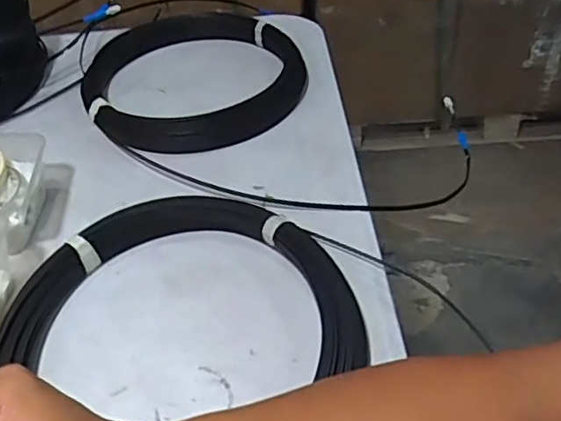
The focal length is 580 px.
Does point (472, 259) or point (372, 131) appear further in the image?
point (372, 131)

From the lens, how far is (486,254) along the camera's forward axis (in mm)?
1453

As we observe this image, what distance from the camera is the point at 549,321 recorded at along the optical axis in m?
1.322

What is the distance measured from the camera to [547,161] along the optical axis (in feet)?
5.492

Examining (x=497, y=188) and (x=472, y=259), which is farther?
(x=497, y=188)

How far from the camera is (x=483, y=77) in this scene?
155.8 cm

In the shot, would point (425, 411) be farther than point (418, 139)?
No

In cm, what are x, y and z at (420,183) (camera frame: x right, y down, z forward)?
(38.8, -7.9, 170.9)

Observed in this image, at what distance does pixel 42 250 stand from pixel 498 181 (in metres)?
1.340

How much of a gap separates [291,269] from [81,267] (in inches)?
7.54

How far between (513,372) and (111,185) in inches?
16.76

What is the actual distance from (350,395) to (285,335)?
12.5 centimetres

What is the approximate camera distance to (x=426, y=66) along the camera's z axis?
1.455 metres

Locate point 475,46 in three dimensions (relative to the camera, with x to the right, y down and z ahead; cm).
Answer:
(47.5, -40.9, 149.2)

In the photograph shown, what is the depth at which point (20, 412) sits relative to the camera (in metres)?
0.263

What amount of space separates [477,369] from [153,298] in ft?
0.883

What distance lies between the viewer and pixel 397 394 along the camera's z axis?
0.363 metres

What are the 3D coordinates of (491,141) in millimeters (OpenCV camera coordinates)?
(585, -198, 1715)

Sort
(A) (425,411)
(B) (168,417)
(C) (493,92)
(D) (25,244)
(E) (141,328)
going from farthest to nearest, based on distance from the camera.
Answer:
(C) (493,92)
(D) (25,244)
(E) (141,328)
(B) (168,417)
(A) (425,411)

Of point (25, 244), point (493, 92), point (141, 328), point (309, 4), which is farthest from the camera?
point (493, 92)

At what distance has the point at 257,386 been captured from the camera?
17.98 inches

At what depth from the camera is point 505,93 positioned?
1.616 metres

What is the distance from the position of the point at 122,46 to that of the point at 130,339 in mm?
481
